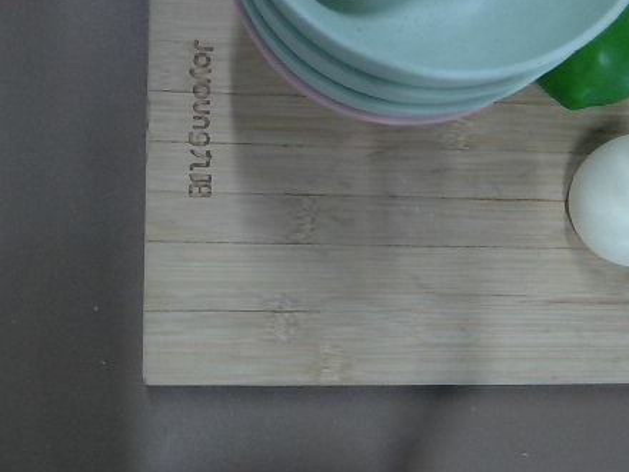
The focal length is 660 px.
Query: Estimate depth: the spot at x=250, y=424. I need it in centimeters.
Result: That's 31.3 cm.
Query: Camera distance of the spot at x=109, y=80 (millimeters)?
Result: Approximately 301 mm.
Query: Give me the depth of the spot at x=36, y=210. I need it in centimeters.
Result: 29.8 cm or so.
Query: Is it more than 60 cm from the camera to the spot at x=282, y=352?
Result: No.
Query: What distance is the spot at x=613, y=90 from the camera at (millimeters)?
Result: Maybe 277 mm.
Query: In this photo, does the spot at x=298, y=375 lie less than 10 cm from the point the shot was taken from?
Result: No.
